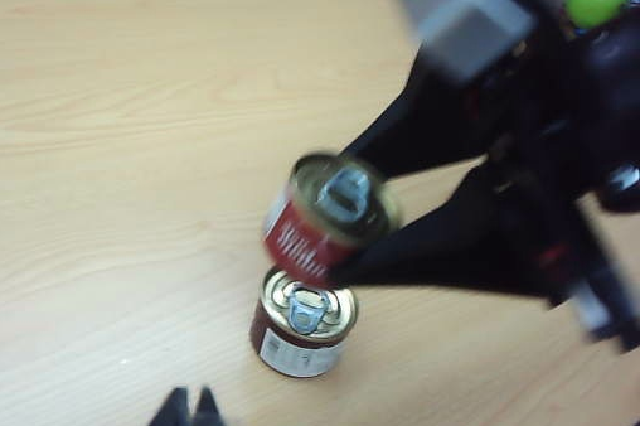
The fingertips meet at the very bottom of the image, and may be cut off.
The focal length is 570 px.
Operator: right shift needed to reach the standing can at column 304, row 322? Return a boolean.
Robot: True
Operator: Is the target, the held can at column 328, row 219, left or right of where the fingers are?
Robot: Right.
Operator: What forward advance puts the fingertips level with the held can at column 328, row 219?
Robot: ~6 inches.
